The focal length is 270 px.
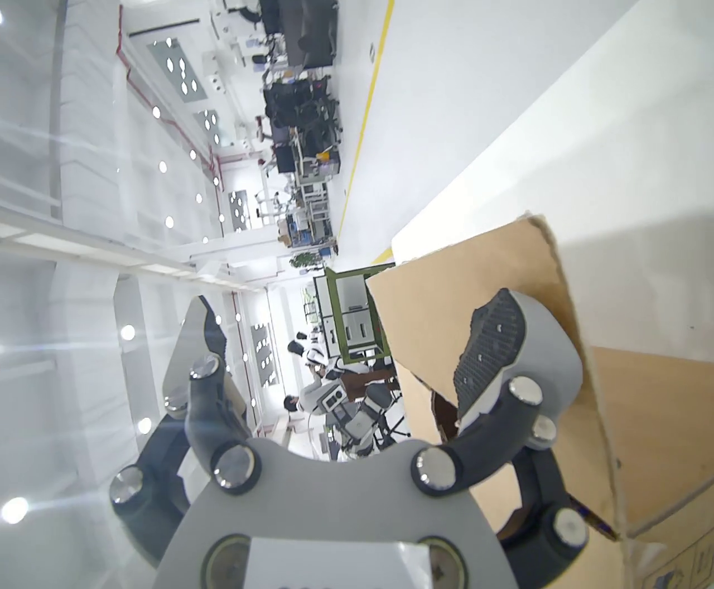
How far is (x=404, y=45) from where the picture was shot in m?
1.723

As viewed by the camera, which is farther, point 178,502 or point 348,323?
point 348,323

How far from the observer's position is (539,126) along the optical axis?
0.244 metres

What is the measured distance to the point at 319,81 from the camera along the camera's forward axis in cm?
351.1

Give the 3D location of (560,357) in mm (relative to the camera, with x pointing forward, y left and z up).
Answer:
(70, -59, -21)

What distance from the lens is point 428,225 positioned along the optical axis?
1.784 feet

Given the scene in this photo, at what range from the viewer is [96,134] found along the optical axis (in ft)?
12.690

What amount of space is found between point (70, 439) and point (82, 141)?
13.916 feet

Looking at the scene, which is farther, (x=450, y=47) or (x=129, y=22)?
(x=129, y=22)

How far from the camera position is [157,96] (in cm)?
493.1

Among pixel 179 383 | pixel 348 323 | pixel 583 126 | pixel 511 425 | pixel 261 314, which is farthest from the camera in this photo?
pixel 261 314

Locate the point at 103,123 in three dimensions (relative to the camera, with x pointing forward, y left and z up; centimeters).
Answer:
(396.2, 394.0, 256.5)

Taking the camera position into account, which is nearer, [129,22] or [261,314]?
[129,22]

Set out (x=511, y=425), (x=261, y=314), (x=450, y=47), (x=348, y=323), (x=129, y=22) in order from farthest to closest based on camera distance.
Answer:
(x=261, y=314), (x=129, y=22), (x=348, y=323), (x=450, y=47), (x=511, y=425)

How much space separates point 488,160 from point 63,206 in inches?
205.54

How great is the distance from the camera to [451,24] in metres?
1.225

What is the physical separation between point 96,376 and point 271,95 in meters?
4.786

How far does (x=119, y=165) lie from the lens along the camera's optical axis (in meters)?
4.258

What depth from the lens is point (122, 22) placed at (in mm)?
3886

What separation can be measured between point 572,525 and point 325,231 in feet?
20.271

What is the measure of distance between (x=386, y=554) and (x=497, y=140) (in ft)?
1.248

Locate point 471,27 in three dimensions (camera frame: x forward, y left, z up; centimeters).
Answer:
(110.9, -55.6, 115.7)

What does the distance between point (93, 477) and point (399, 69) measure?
5.979 m
